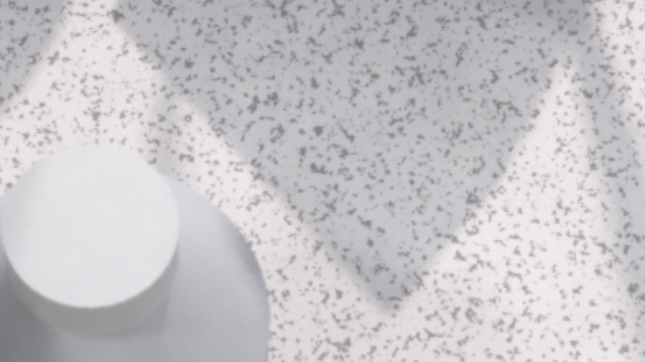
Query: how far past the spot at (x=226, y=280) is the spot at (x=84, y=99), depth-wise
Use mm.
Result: 142mm
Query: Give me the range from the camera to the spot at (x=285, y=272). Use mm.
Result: 560mm
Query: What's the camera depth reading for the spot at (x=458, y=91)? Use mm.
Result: 582mm
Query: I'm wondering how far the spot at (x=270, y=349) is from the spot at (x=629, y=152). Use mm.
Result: 102mm
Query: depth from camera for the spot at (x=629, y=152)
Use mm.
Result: 577mm
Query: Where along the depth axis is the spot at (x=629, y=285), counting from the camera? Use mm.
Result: 563mm
